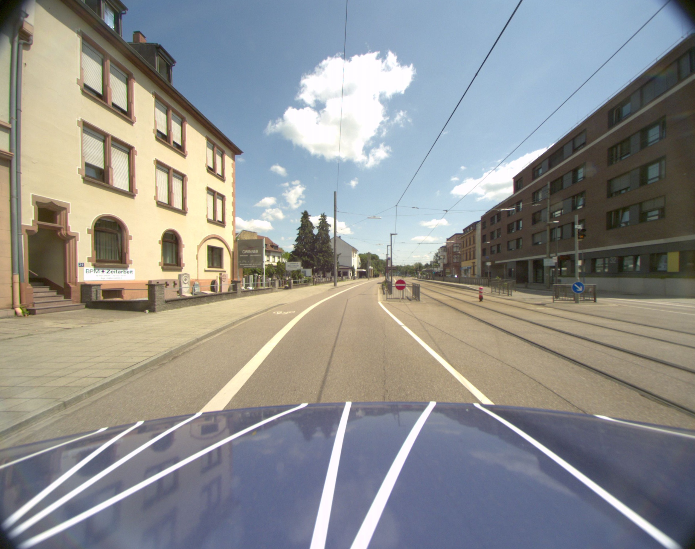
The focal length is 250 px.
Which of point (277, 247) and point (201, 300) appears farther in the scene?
point (277, 247)

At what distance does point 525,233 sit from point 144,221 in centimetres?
4439

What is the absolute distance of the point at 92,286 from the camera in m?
9.77

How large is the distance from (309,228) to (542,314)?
52.2 m

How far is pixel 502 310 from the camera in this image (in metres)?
11.2

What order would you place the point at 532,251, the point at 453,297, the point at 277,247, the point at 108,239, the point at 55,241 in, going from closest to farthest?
1. the point at 55,241
2. the point at 108,239
3. the point at 453,297
4. the point at 532,251
5. the point at 277,247

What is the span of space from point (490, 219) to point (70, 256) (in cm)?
5802

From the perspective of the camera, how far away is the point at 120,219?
10.9 metres

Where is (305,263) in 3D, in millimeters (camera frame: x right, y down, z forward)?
(-9402, -2532, 56402)

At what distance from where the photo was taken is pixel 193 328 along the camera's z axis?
7619 millimetres

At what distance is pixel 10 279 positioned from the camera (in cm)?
761

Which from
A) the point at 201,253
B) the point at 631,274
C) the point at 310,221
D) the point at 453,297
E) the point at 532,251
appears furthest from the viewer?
the point at 310,221

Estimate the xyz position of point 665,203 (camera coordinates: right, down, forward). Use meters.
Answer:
(23.13, -5.15, 18.06)

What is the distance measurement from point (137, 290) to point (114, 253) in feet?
6.15

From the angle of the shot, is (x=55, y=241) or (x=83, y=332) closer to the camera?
(x=83, y=332)

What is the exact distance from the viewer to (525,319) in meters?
8.79

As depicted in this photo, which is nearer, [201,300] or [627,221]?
[201,300]

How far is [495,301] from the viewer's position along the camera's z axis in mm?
14599

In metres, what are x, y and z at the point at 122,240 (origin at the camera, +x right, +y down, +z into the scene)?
(-9.94, -1.50, 11.07)

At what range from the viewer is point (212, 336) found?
6.81m

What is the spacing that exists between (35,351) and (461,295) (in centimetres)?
2050

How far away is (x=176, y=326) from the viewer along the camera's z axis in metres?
7.72

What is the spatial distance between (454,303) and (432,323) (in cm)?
677
